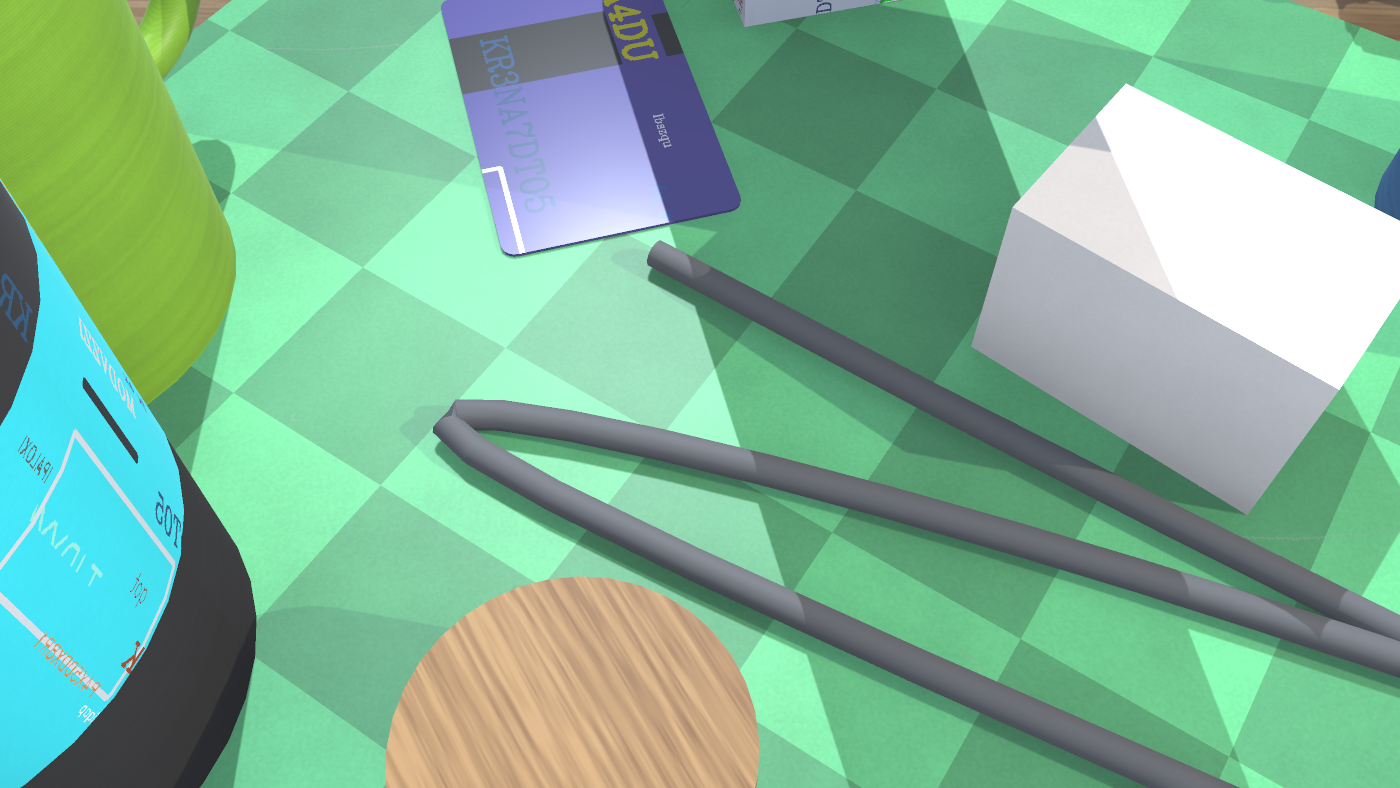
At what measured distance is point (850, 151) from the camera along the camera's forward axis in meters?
0.298

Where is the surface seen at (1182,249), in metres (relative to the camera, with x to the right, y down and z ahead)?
(0.084, -0.025, 0.227)

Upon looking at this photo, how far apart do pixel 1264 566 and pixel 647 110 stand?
0.165 meters

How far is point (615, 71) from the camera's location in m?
0.312

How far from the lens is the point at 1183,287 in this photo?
0.222 m

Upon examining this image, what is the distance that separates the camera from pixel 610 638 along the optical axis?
197 millimetres

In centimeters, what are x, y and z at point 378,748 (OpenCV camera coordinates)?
(-5.5, 6.0, 22.1)

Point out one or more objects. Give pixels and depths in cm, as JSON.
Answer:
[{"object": "block", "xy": [1189, 293], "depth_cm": 22.2}]

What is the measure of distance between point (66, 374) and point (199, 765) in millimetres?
82

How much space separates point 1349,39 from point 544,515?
23.0 centimetres

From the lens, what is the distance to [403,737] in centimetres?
18.8

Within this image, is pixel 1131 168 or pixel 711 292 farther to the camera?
pixel 711 292

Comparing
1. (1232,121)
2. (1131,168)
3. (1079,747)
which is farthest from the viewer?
(1232,121)

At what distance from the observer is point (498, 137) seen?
0.299 metres

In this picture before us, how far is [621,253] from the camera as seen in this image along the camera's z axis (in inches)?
11.08

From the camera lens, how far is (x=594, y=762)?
0.612ft

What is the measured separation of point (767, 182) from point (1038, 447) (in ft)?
0.290

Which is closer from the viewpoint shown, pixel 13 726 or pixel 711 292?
pixel 13 726
